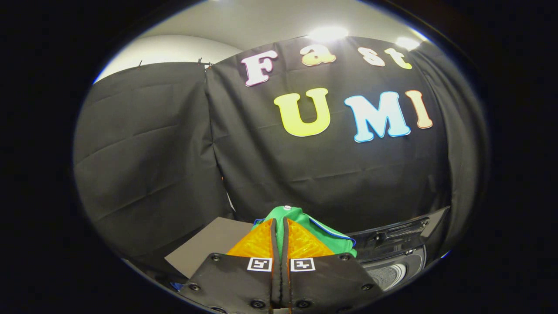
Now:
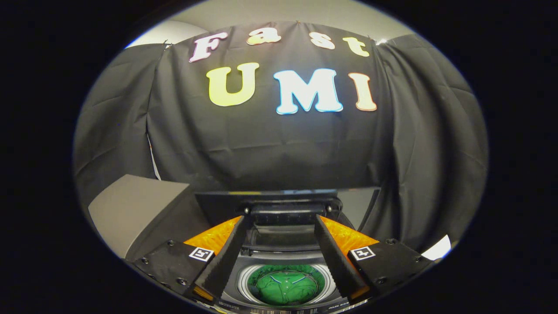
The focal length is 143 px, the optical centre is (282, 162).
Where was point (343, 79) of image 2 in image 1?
[403, 99]
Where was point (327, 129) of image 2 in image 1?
[398, 153]
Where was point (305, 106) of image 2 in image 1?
[380, 133]
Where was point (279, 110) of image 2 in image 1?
[356, 139]
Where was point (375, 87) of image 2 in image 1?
[427, 101]
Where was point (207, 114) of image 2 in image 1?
[285, 144]
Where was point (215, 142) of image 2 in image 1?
[297, 172]
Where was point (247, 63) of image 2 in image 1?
[315, 88]
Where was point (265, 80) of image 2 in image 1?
[337, 107]
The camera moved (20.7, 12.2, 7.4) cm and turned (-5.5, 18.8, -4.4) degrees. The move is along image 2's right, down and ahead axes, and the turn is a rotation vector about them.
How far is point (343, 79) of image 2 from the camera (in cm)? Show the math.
Same point in image 1: (403, 99)
Lens distortion: too large to triangulate
Estimated depth ≈ 65.6 cm
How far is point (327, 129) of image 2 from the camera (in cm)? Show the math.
Same point in image 1: (398, 153)
Lens distortion: too large to triangulate
Estimated depth ≈ 75.1 cm
